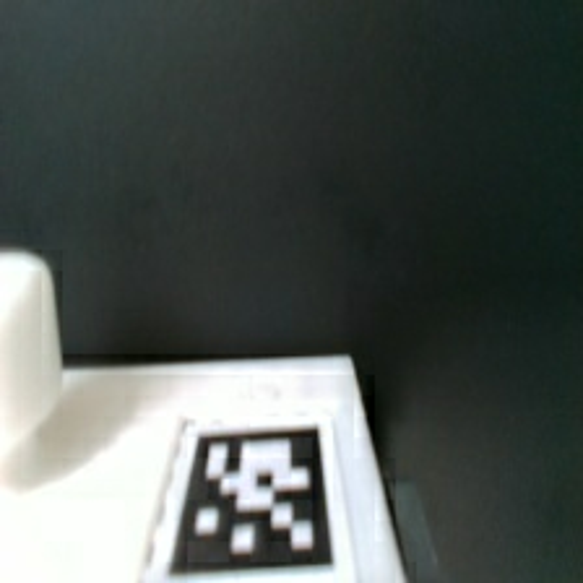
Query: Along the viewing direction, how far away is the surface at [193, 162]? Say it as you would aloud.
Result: Eight centimetres
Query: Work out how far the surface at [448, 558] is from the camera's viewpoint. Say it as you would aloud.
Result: Ten centimetres
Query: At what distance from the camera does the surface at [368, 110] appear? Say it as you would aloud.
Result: Eight centimetres
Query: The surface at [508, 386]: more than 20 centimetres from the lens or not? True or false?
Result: False
